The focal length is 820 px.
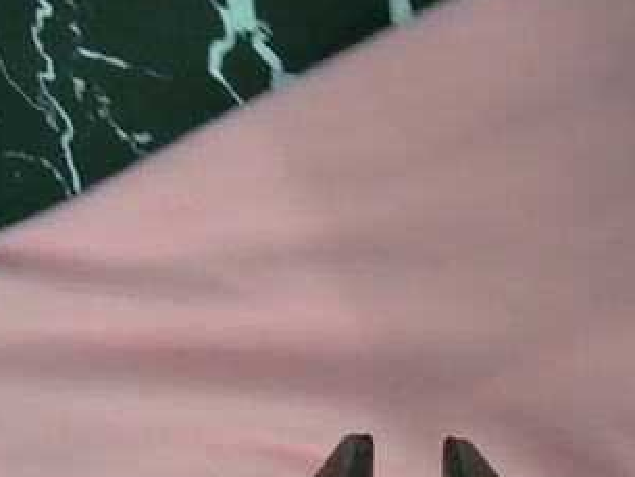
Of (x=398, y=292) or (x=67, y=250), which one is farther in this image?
(x=67, y=250)

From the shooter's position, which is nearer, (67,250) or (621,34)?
(621,34)

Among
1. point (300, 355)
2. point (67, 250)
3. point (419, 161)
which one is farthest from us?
point (67, 250)

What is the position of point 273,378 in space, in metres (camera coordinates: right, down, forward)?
(-0.013, 0.042, 0.244)

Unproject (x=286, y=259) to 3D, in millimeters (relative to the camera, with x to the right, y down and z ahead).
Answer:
(-9, 6, 239)

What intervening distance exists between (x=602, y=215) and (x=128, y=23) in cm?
14.7

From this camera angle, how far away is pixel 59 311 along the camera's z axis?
27.6cm

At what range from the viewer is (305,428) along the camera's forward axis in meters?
0.241

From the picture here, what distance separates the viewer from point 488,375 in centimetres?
21.5

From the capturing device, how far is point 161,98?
0.830 feet

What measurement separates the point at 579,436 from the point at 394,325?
59mm

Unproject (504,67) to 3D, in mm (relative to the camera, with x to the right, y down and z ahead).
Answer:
(47, -42, 207)

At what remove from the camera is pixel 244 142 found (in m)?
0.242

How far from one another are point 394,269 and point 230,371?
0.207 feet

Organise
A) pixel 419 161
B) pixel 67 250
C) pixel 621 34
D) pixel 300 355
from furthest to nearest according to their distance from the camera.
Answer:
pixel 67 250
pixel 300 355
pixel 419 161
pixel 621 34

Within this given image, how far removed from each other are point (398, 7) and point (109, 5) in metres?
0.090

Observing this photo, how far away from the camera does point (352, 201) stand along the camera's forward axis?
0.750 ft

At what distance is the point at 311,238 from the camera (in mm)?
235

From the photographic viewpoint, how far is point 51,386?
0.283 meters

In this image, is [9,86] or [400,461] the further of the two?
[9,86]

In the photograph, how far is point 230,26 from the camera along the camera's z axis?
9.47 inches

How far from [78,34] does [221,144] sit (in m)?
0.058

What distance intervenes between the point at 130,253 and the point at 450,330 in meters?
0.105
